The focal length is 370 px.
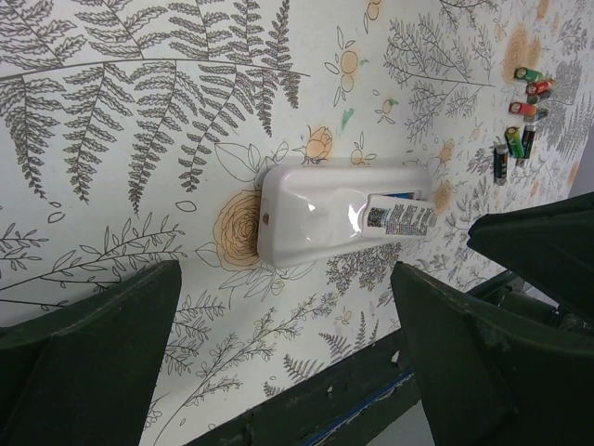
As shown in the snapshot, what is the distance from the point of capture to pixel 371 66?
195 mm

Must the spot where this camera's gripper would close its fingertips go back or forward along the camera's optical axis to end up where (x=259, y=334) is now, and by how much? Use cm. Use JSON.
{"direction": "forward", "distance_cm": 5.1}

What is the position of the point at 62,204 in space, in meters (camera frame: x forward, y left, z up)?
(0.119, 0.075, 0.007)

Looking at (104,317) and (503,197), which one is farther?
(503,197)

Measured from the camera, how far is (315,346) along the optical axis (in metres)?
0.239

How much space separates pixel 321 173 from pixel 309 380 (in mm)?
155

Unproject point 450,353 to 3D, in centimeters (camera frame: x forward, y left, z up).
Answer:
(9.7, -4.3, -3.4)

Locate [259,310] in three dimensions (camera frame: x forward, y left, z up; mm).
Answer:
(195, 16, -45)

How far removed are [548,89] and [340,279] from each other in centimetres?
30.6

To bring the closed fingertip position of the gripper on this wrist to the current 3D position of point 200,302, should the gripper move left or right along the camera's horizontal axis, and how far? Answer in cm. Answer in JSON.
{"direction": "left", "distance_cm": 4.0}

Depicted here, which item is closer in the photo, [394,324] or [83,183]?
[83,183]

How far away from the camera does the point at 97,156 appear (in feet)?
0.400

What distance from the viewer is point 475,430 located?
8.4 centimetres

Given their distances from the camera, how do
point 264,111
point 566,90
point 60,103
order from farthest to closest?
point 566,90 → point 264,111 → point 60,103

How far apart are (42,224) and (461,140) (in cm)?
28.6

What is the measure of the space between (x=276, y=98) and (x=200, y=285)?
90 millimetres

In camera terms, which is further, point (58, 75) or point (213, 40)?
point (213, 40)

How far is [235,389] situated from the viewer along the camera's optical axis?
0.201m

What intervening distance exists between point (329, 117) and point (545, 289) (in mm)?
147

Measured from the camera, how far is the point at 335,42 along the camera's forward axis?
174 mm

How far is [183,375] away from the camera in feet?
0.570

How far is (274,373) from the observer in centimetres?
21.9

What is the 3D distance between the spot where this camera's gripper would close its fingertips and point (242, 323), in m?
0.057

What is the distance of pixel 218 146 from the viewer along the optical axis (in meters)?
0.150

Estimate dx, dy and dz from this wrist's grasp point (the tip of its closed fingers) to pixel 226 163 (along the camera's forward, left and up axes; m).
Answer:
(0.006, 0.025, 0.045)

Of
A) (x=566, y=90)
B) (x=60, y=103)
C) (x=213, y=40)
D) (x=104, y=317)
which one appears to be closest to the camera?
(x=104, y=317)

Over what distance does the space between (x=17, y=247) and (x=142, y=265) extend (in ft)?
0.137
